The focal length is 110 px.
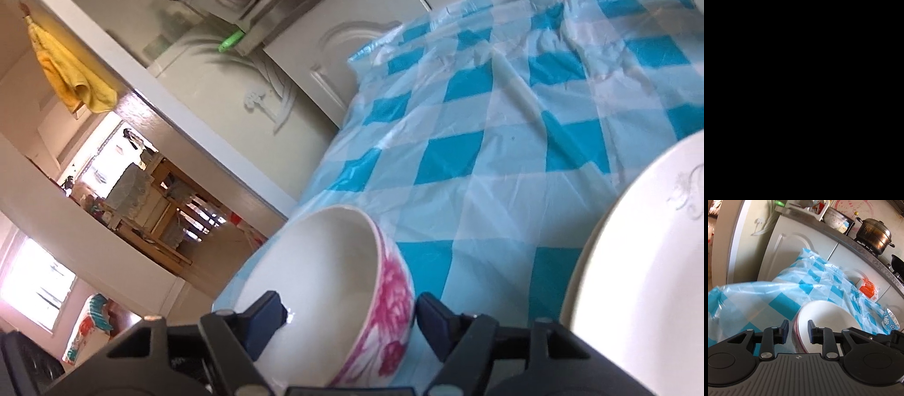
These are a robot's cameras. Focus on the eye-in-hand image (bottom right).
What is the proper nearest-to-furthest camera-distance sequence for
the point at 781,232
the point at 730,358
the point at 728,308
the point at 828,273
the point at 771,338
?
the point at 730,358, the point at 771,338, the point at 728,308, the point at 828,273, the point at 781,232

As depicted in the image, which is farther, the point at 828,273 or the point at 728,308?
the point at 828,273

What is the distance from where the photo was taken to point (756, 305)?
17.9 cm

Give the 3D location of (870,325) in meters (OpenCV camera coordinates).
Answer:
(0.210, 0.089, 0.317)

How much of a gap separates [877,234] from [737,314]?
31.05 inches

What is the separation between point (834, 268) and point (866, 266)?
0.191 meters

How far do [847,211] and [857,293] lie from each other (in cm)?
81.4

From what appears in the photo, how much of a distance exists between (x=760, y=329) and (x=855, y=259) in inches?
22.72

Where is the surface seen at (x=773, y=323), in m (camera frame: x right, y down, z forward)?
(-0.052, 0.041, 0.171)

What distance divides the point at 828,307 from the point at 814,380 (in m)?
0.159

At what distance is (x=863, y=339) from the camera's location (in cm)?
7.9

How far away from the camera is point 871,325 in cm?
32.0

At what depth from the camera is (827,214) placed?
1.646ft

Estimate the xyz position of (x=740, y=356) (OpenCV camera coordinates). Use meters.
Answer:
(-0.039, 0.036, 0.053)

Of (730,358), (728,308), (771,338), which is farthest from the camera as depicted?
(728,308)

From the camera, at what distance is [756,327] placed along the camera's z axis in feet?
0.496

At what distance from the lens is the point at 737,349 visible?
0.059m

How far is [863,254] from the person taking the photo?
50.4 centimetres

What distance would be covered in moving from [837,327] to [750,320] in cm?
14.8

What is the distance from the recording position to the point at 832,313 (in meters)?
0.198

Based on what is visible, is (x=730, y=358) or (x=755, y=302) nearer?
(x=730, y=358)

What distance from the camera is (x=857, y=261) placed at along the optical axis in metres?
0.545

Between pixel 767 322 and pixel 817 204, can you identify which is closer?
pixel 767 322
